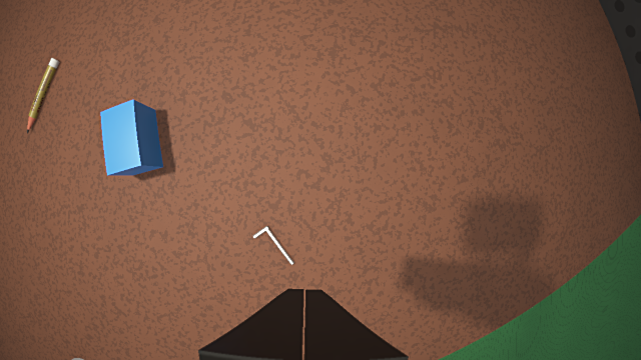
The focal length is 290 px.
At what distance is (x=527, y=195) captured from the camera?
0.324 meters

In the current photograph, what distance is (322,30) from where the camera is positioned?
0.305 meters

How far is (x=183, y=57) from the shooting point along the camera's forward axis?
294 millimetres

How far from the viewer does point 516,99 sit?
323 millimetres

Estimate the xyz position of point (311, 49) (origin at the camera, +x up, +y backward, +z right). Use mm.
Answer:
(146, -304, -9)

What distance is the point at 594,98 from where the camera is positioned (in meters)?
0.337

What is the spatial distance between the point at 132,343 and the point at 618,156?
0.853 m

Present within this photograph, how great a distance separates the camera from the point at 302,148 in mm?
304

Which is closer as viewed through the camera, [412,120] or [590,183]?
[412,120]

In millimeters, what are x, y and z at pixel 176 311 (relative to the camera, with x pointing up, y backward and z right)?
(-157, -295, -171)

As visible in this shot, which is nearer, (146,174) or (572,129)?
(146,174)

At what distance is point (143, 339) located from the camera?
0.292m

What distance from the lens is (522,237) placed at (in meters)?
0.324

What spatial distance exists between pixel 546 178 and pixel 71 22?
2.404ft

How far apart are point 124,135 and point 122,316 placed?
0.235 meters

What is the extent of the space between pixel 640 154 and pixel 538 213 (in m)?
0.396
